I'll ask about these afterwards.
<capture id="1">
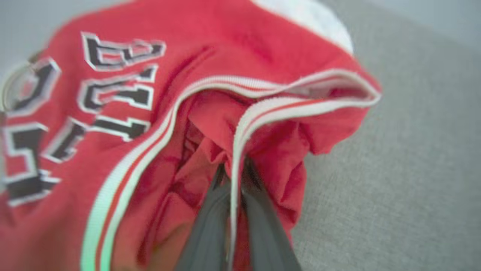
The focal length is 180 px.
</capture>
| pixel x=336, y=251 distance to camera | 10.9 cm |
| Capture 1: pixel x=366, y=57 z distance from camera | 14.7 cm |
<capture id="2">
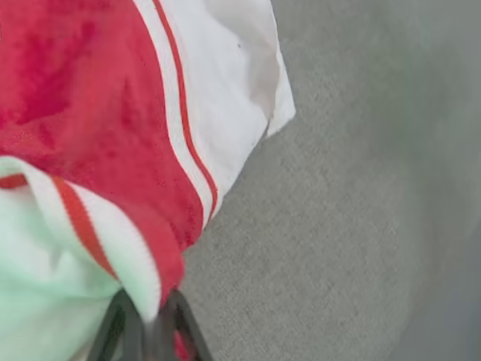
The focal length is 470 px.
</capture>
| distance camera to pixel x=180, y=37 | 20.7 cm |
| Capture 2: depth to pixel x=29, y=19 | 17.7 cm |
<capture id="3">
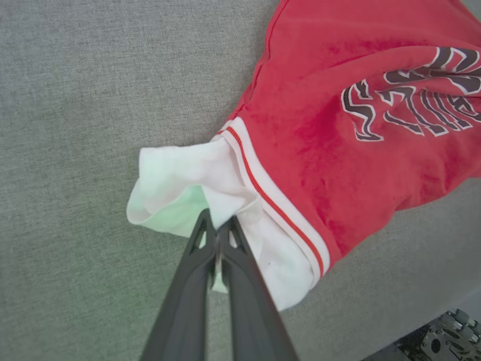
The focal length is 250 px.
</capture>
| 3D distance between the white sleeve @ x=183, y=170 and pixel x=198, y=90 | 5.9 cm |
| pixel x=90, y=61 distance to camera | 13.7 cm |
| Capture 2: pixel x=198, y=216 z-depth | 20.4 cm |
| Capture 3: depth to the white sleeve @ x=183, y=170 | 12.4 cm |
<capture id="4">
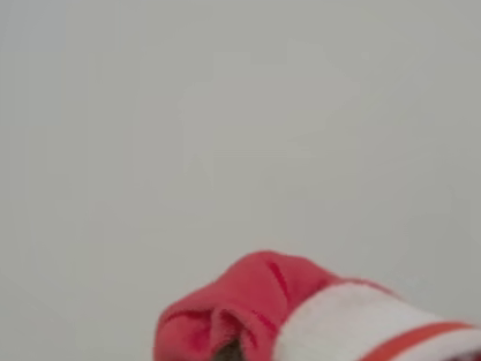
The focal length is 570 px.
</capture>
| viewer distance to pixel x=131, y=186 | 50.4 cm |
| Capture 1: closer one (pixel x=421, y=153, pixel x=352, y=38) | pixel x=421, y=153 |
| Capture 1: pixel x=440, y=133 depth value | 13.0 cm |
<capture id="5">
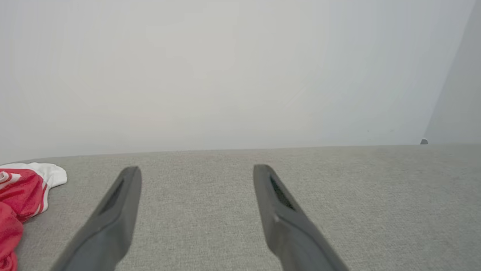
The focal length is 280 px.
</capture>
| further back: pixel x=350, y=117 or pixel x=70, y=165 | pixel x=350, y=117 |
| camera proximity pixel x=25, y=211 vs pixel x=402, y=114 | pixel x=25, y=211 |
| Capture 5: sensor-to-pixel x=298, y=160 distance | 39.3 cm |
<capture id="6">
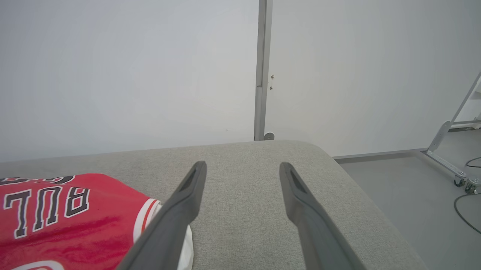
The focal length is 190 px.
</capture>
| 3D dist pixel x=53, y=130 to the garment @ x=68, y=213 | 48.9 cm |
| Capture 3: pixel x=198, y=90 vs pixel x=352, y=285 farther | pixel x=352, y=285 |
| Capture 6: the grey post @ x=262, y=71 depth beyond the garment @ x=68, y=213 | 39.8 cm |
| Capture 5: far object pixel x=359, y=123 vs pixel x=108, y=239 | pixel x=359, y=123 |
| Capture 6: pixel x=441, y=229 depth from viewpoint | 64.3 cm |
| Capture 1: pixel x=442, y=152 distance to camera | 12.6 cm |
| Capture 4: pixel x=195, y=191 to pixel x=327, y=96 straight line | 13.9 cm |
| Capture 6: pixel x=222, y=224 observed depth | 27.4 cm |
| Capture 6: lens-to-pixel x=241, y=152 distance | 44.2 cm |
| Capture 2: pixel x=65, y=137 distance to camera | 16.4 cm |
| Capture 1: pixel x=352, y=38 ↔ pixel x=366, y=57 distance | 2.1 cm |
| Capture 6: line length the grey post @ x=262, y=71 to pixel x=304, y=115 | 27.2 cm |
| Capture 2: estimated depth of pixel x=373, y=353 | 28.2 cm |
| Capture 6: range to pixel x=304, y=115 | 75.8 cm |
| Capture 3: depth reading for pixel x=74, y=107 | 13.0 cm |
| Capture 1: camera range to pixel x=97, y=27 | 13.7 cm |
